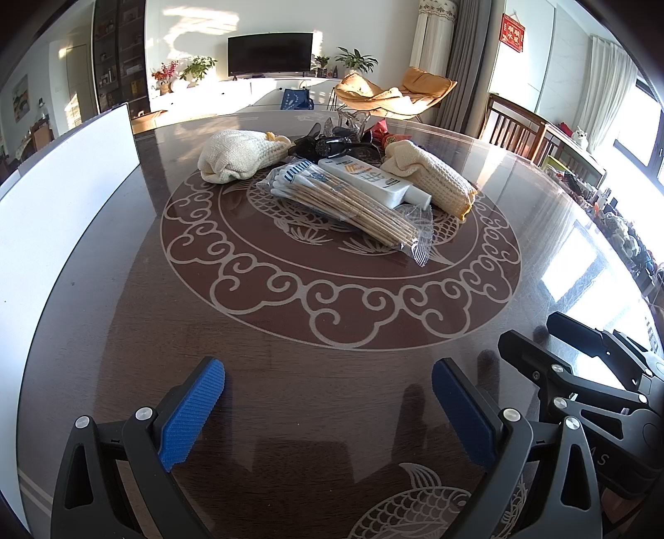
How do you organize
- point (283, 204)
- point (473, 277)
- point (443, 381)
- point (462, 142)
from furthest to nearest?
point (462, 142)
point (283, 204)
point (473, 277)
point (443, 381)

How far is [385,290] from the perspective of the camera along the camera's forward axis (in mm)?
149

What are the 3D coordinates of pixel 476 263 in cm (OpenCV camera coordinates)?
(11.8, -2.0, 17.5)

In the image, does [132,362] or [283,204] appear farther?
[283,204]

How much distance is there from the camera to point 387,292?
14.9 centimetres

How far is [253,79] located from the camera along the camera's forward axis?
180.8 cm

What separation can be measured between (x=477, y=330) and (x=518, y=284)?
0.255 ft

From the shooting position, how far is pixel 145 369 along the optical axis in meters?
0.104

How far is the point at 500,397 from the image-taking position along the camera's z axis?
0.357 feet

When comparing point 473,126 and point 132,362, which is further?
point 473,126

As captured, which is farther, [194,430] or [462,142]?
[462,142]

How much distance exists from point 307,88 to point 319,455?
109.10 inches

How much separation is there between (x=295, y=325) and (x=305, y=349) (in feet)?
0.048

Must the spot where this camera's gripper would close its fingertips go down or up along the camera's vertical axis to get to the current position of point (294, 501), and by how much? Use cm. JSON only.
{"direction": "down", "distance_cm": 5.3}

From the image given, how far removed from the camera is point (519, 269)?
0.582 ft

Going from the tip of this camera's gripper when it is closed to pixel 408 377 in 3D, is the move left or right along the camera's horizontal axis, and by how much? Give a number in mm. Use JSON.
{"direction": "right", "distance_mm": 41}

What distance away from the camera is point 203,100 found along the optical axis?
1.870m

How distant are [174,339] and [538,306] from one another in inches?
10.02

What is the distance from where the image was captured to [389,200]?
0.190 metres

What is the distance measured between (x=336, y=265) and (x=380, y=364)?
0.067m

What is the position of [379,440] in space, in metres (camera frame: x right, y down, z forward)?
(0.024, 0.067, 0.097)

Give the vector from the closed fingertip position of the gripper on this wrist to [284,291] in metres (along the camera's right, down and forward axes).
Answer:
(-0.023, -0.033, 0.013)

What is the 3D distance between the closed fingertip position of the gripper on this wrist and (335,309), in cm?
2.5

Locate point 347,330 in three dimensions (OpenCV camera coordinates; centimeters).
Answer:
(1.1, 2.2, 13.1)

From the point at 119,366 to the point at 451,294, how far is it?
206 millimetres

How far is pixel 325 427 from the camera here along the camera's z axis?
0.099 m

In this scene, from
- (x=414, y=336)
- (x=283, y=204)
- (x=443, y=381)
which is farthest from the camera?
(x=283, y=204)
